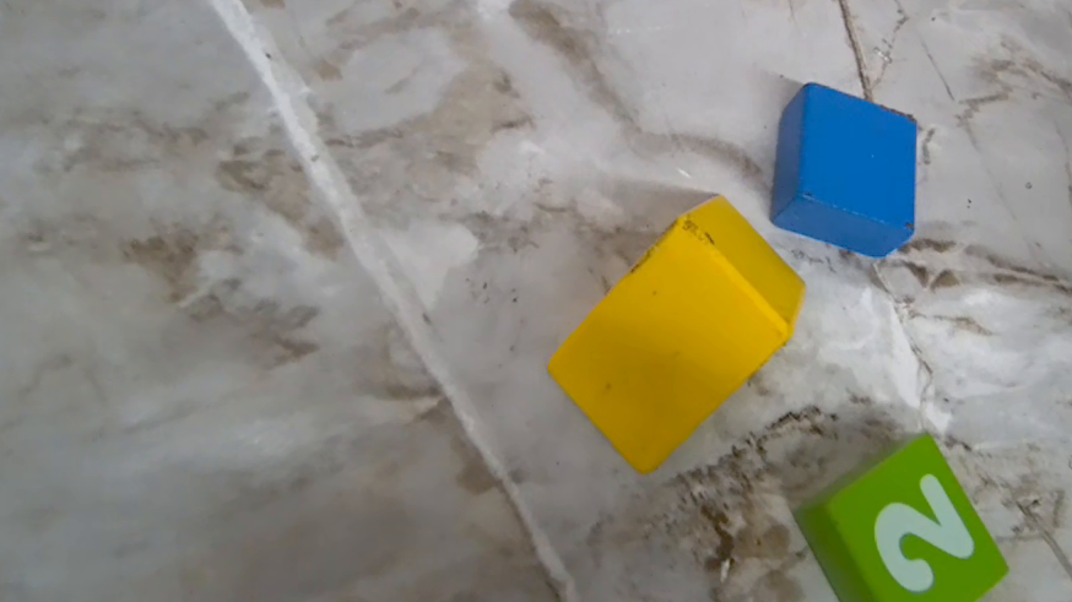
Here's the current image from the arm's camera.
What's the minimum gripper opening that fits around the blue cube at column 851, row 147? (in cm) Number only.

3.3

How far away does the yellow cube at column 696, row 315 sit from the point where this was shot? (in cm) Number only.

15.8

How far does the camera sit from the blue cube at column 851, row 147? (in cm) Number only.

19.2

Please report the distance between the lens and the green cube at column 909, row 556. (in cm) Number only.

16.1

